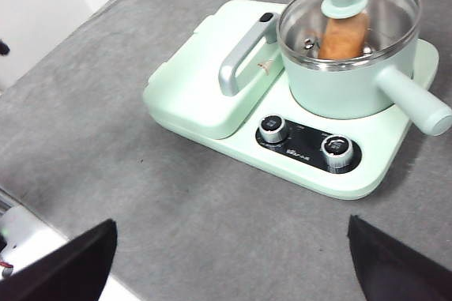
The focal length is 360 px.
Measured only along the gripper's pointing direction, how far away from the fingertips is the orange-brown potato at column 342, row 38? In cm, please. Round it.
about 31 cm

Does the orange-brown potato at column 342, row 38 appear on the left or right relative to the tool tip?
right

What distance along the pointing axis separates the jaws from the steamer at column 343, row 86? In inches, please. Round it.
about 11 in

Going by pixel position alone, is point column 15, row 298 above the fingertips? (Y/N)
N

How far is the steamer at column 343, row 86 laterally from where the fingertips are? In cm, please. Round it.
12 cm to the right

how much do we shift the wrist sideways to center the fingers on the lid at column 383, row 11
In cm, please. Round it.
18 cm to the right

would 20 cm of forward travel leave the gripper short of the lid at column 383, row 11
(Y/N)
Y

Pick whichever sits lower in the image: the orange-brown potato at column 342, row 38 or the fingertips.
the fingertips

